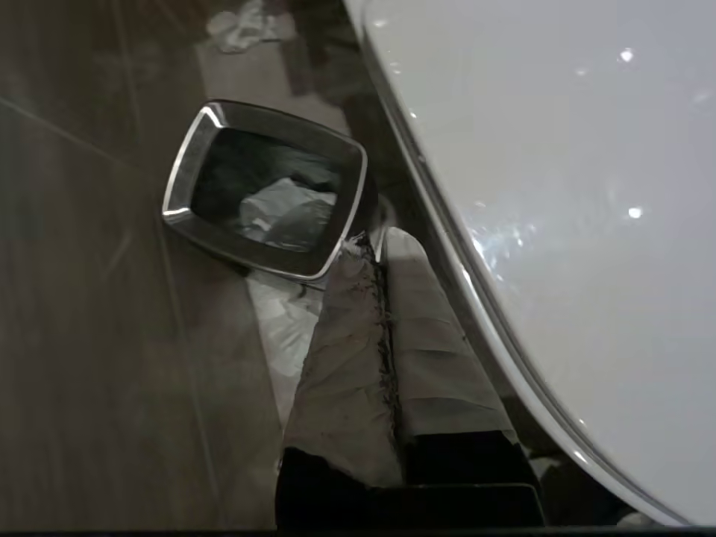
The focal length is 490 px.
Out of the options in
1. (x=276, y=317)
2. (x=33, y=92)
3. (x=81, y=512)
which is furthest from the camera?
(x=276, y=317)

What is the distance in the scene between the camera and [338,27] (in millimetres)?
928

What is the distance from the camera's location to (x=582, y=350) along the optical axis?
0.359 meters

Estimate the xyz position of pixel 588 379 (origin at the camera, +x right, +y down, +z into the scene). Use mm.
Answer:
(165, 80, 357)

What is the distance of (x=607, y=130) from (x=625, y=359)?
0.168 metres

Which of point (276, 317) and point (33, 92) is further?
point (276, 317)

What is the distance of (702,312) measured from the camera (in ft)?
1.161

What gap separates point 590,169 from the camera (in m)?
0.371

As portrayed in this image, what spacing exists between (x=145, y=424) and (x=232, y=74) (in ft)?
2.304

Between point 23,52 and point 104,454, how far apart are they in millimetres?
389

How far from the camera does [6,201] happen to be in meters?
0.379

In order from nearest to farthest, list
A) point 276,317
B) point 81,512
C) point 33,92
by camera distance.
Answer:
point 81,512 → point 33,92 → point 276,317

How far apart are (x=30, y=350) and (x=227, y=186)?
385 mm

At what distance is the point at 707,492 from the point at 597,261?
0.174m

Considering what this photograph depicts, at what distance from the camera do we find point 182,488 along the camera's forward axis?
478 mm

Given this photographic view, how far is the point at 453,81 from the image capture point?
39.1cm

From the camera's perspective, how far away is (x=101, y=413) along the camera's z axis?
0.401 m

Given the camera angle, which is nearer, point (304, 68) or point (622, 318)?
point (622, 318)

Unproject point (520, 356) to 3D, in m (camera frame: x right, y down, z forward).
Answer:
(0.123, 0.067, 0.376)

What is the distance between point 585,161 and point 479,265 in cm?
10.9

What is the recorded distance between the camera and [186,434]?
51.5 centimetres

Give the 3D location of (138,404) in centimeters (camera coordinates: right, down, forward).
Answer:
(-21.0, 13.0, 45.2)

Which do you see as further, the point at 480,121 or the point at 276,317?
the point at 276,317
